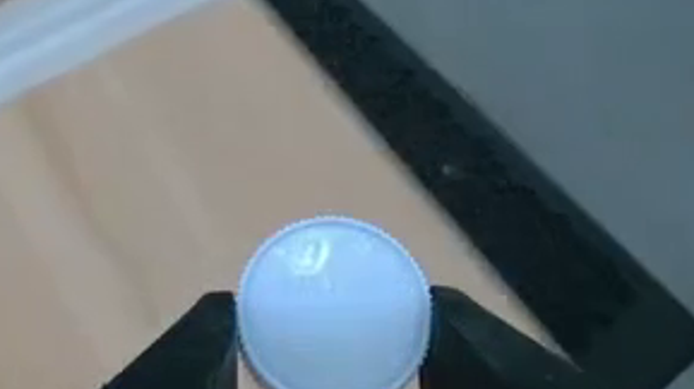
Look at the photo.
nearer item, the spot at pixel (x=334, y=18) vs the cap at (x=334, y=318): the cap at (x=334, y=318)
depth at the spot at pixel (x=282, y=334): 0.101 meters
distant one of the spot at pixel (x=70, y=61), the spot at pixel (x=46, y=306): the spot at pixel (x=70, y=61)
